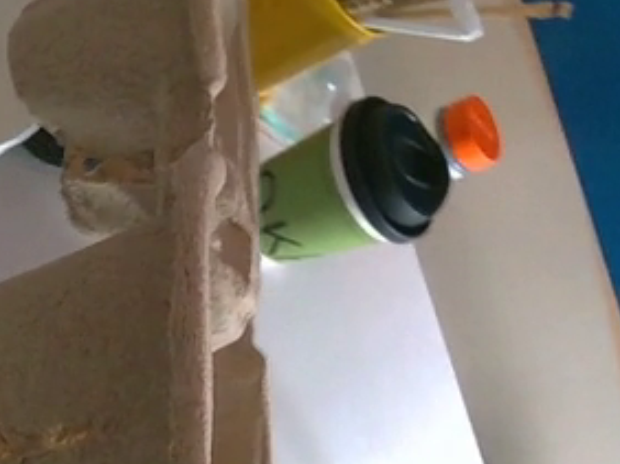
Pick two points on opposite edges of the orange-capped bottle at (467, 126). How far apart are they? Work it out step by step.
Real span ~ 5.1 cm
Opposite edges: (457, 102), (485, 167)
Apparent span = sqrt((485 - 457)**2 + (167 - 102)**2) = 71 px
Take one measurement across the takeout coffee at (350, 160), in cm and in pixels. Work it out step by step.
Real span ~ 7.8 cm
Opposite edges: (343, 112), (363, 245)
Apparent span = sqrt((363 - 343)**2 + (245 - 112)**2) = 134 px
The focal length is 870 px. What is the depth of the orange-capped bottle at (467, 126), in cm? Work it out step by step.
Distance from the camera = focal length * real span / apparent span = 870 * 5.1 / 71 = 62.5 cm
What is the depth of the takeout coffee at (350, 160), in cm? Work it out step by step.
Distance from the camera = focal length * real span / apparent span = 870 * 7.8 / 134 = 50.6 cm
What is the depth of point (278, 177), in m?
0.53
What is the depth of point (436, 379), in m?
0.71
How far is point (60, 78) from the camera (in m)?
0.16
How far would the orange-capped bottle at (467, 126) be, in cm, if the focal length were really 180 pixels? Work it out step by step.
Distance from the camera = focal length * real span / apparent span = 180 * 5.1 / 71 = 12.9 cm
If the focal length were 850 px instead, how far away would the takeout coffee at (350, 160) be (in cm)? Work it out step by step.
Distance from the camera = focal length * real span / apparent span = 850 * 7.8 / 134 = 49.5 cm
